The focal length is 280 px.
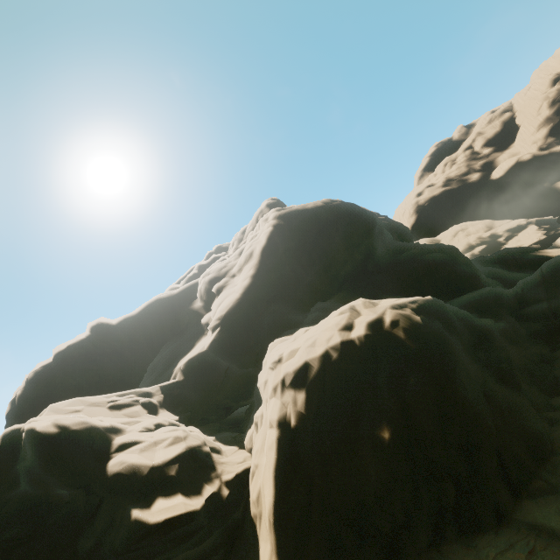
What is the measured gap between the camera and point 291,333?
53.6 feet

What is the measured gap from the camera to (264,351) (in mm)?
17875

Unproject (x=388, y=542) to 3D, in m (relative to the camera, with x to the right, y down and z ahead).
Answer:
(2.93, 7.10, 7.58)

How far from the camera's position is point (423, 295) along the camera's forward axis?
71.2 feet

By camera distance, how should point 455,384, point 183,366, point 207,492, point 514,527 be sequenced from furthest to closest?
point 183,366, point 207,492, point 455,384, point 514,527

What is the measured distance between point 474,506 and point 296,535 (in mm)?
4889

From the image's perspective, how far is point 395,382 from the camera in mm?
9219

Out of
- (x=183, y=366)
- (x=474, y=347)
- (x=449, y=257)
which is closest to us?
(x=474, y=347)

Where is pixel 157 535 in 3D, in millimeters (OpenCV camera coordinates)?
(-3386, 7048, 7711)

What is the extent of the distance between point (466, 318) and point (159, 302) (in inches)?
1210

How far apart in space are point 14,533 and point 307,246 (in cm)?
2309

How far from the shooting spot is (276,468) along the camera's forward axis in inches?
356

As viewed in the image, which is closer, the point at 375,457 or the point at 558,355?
the point at 375,457

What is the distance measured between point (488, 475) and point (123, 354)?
114 feet

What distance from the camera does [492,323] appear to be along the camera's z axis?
13836mm

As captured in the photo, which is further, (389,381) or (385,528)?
(389,381)

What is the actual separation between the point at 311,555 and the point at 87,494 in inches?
281

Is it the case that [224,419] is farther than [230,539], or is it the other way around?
[224,419]

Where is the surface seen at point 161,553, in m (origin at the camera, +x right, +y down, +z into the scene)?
(-3.51, 8.09, 8.28)

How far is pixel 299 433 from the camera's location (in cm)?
959

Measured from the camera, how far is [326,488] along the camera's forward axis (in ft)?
28.0

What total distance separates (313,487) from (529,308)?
16.5m

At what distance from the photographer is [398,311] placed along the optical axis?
11.3 meters
